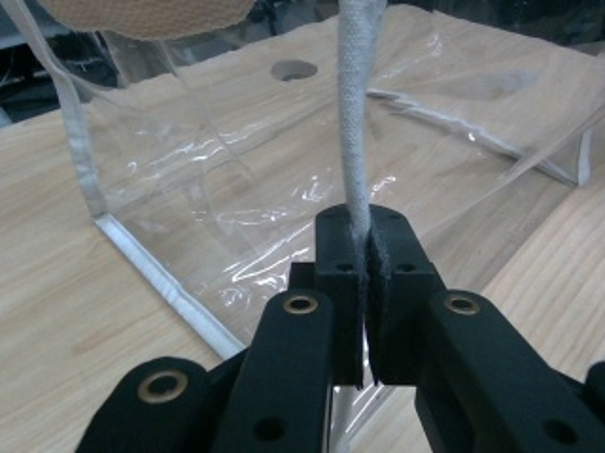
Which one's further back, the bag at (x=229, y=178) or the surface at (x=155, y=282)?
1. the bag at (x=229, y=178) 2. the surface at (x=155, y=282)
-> 1.
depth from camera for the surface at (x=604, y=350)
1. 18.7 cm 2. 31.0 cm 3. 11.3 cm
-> 1.
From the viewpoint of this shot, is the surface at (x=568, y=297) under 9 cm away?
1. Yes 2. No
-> 2.
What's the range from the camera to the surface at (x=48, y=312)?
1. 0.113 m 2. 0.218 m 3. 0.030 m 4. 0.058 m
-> 2.
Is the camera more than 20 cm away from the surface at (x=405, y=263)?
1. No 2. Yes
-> 1.
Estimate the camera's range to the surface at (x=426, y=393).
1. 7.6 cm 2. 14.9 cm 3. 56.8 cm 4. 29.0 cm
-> 1.
